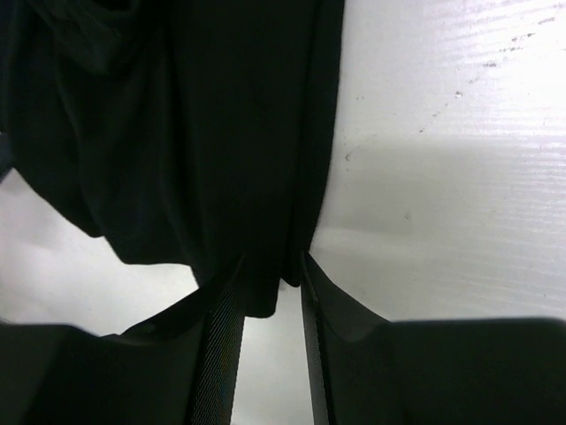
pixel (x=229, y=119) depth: 15.2cm.
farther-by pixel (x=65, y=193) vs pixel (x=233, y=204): 3.8cm.
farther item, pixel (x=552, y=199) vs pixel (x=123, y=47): Pixel (x=123, y=47).
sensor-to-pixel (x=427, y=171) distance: 12.9cm.
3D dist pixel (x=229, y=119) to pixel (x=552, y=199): 12.4cm.
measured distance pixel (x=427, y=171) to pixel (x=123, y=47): 14.0cm.
